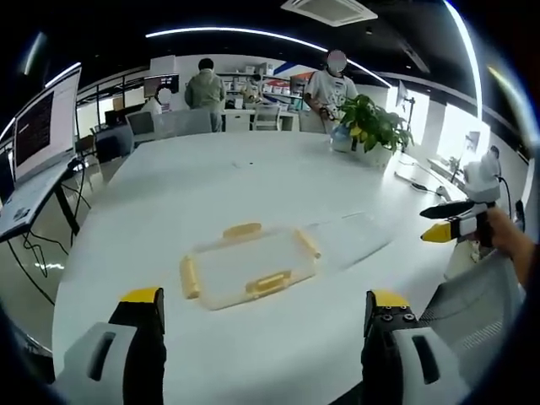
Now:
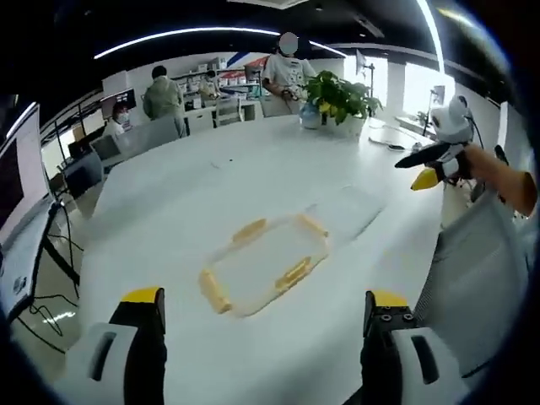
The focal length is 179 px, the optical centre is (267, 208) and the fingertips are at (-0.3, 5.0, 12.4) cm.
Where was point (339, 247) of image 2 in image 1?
[329, 271]
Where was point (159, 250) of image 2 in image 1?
[156, 228]
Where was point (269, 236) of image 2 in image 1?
[260, 242]
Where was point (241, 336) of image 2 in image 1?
[201, 328]
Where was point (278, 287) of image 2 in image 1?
[249, 291]
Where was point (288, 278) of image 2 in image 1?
[260, 286]
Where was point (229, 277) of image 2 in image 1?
[208, 269]
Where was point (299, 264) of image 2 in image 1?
[276, 275]
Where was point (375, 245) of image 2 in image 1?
[367, 278]
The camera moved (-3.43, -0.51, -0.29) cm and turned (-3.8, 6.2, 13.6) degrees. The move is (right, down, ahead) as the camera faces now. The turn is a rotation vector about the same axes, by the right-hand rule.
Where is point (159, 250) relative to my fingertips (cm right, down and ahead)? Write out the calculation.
In image 1: (156, 228)
Lens distortion: large, but it mostly cancels out here
Corrected for the turn = (156, 228) rotated by (3.8, -6.2, -13.6) degrees = (136, 247)
Shift in x = 136 − 159 = -23 px
Pixels from centre = 136 − 267 = -131 px
Depth = (focal length × move right − pixels from centre × move ahead) ÷ shift = (179 × (-3.43) − (-131) × (-0.29)) ÷ (-23) = (-613.97 − 37.99) ÷ (-23) = -651.96 ÷ (-23) = 28.3 cm
Right of the camera ≈ -20.0 cm
Down from the camera ≈ 7.7 cm
From the fingertips = (right, down, depth) − fingertips = (-20.0, 7.7, 28.3) − (-0.3, 5.0, 12.4) = (-19.7, 2.7, 15.9) cm
Between the fingers? no
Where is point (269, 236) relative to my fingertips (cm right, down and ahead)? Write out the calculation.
In image 1: (260, 242)
Lens distortion: small
Corrected for the turn = (260, 242) rotated by (3.8, -6.2, -13.6) degrees = (248, 233)
Shift in x = 248 − 269 = -21 px
Pixels from centre = 248 − 267 = -19 px
Depth = (focal length × move right − pixels from centre × move ahead) ÷ shift = (179 × (-3.43) − (-19) × (-0.29)) ÷ (-21) = (-613.97 − 5.51) ÷ (-21) = -619.48 ÷ (-21) = 29.5 cm
Right of the camera = (x − centre x) × depth ÷ focal length = (269 − 267) × 29.5 ÷ 179 = 0.3 cm
Down from the camera = (y − centre y) × depth ÷ focal length = (236 − 208) × 29.5 ÷ 179 = 4.6 cm
From the fingertips = (right, down, depth) − fingertips = (0.3, 4.6, 29.5) − (-0.3, 5.0, 12.4) = (0.6, -0.4, 17.1) cm
Between the fingers? no
